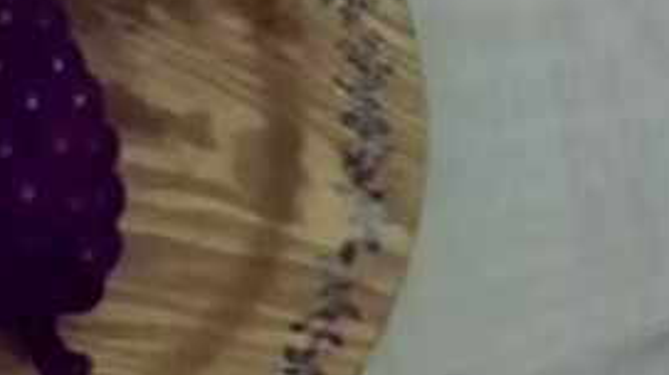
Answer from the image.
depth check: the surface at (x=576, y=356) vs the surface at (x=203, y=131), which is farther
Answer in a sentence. It's the surface at (x=576, y=356).
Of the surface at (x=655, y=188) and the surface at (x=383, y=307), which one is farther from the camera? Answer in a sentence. The surface at (x=655, y=188) is more distant.
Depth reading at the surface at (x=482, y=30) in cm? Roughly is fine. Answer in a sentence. Its depth is about 39 cm.
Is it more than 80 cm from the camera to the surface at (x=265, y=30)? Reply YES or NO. NO
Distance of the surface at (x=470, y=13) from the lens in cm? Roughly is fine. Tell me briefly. Close to 39 cm.
